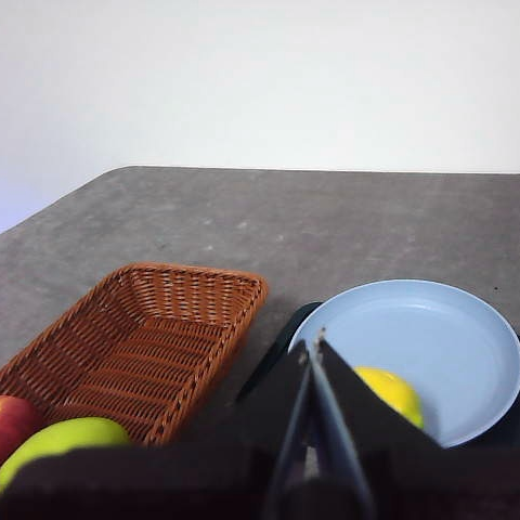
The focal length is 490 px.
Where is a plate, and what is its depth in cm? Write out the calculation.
Location: (426, 330)
Edge pixels: (339, 293), (510, 404)
Apparent size = √((510 − 339)² + (404 − 293)²) = 204 px
Real size ≈ 18.5 cm
Depth = focal length × real size ÷ apparent size = 490 × 18.5 ÷ 204 = 44.4 cm
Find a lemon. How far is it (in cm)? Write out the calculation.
Location: (392, 389)
Edge pixels: (365, 366), (421, 412)
Apparent size = √((421 − 365)² + (412 − 366)²) = 72 px
Real size ≈ 5.1 cm
Depth = focal length × real size ÷ apparent size = 490 × 5.1 ÷ 72 = 34.7 cm
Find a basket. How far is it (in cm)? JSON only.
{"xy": [134, 356], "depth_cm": 49.4}
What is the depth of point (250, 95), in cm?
81.2
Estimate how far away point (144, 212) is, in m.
0.805
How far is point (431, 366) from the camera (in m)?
0.423
